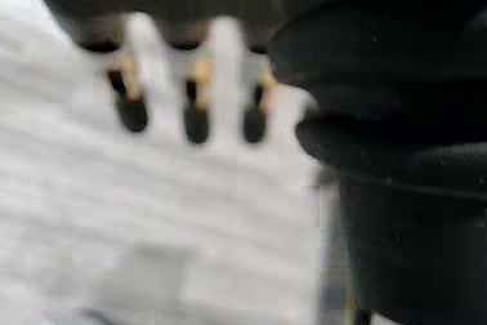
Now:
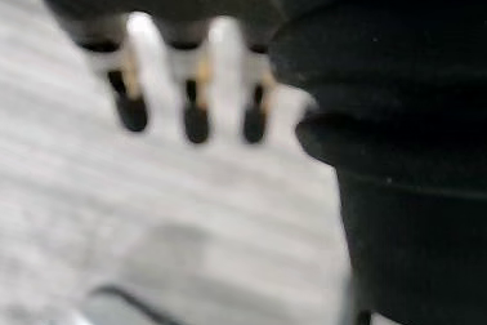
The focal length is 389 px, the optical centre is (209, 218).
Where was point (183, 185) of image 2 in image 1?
[158, 207]
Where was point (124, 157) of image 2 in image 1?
[98, 183]
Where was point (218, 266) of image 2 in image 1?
[194, 285]
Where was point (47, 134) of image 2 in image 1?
[20, 164]
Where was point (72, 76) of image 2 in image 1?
[45, 106]
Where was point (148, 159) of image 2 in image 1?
[123, 184]
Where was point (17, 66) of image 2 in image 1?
out of view
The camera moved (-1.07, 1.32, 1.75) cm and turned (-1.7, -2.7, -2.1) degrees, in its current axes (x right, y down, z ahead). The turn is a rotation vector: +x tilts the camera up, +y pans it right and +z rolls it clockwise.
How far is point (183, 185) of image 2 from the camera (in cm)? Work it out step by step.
Match in image 1: (158, 207)
Lens distortion: small
With the camera's turn undone = (158, 207) rotated by (1.7, 2.7, 2.1) degrees = (177, 194)
Disparity in y = 194 - 185 = 9 px, too small to triangulate
Depth ≈ 59.4 cm
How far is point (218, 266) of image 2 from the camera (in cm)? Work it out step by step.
Match in image 1: (194, 285)
Lens distortion: small
With the camera's turn undone = (194, 285) rotated by (1.7, 2.7, 2.1) degrees = (210, 273)
Disparity in x = 210 - 218 = -8 px, too small to triangulate
Depth ≈ 58.7 cm
